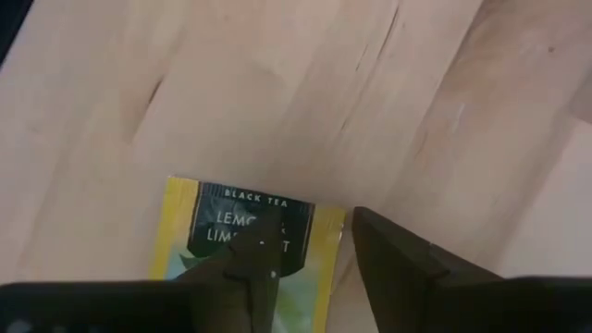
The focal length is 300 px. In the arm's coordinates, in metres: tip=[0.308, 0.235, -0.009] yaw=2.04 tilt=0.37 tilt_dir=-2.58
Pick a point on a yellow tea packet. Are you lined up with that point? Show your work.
Yellow tea packet: pixel (207, 228)
Spot straight below the gripper: (322, 220)
Offset right in the picture ≈ -0.042 m
Offset up in the picture ≈ -0.003 m
Picture right, in the arm's axes = (cos(yaw), sin(yaw)) = (cos(2.04), sin(2.04)) = (-0.452, 0.892)
Picture up, in the arm's axes = (-sin(yaw), cos(yaw)) = (-0.892, -0.452)
Move = offset right · picture right + offset up · picture up = -0.042 · (-0.452, 0.892) + (-0.003) · (-0.892, -0.452) = (0.022, -0.036) m
Target = tip + move = (0.308, 0.235) + (0.022, -0.036) = (0.330, 0.199) m
Length of the move = √(0.022² + (-0.036)²) = 0.042 m
Lined up (within 0.02 m)? 0.042 ≥ 0.02, so no
